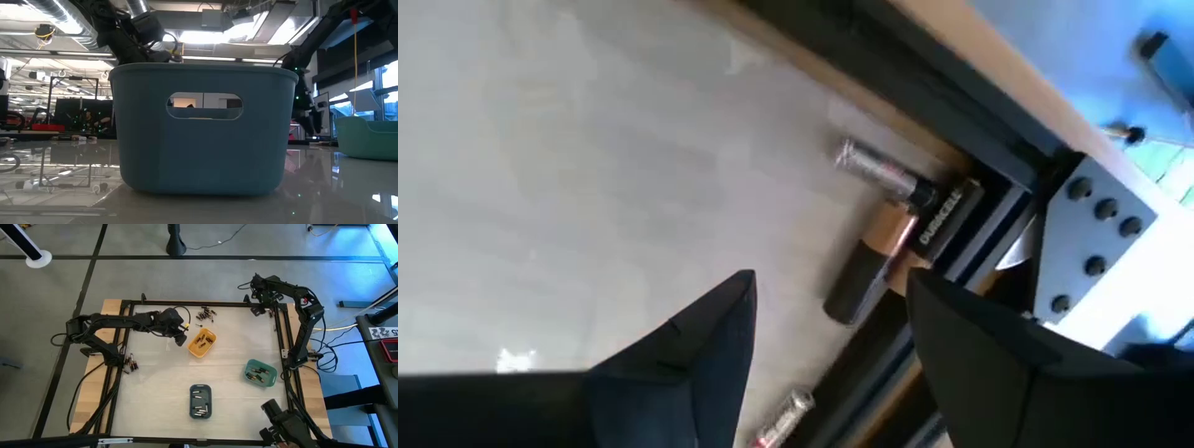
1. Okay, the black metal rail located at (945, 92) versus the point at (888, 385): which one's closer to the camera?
black metal rail located at (945, 92)
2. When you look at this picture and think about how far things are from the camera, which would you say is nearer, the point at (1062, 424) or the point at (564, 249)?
point at (1062, 424)
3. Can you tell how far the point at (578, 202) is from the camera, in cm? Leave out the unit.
11.5
